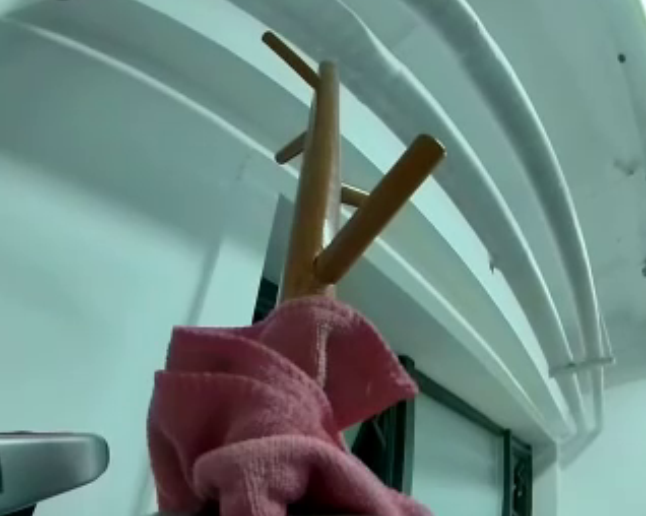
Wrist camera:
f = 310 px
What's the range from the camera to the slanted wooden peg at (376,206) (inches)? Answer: 6.7 inches
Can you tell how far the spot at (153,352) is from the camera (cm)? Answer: 37.8 centimeters
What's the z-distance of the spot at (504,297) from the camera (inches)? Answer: 57.5 inches
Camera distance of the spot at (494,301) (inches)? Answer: 52.3 inches
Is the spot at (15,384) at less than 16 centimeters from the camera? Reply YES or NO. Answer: NO
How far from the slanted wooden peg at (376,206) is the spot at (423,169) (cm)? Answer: 3.0 centimeters
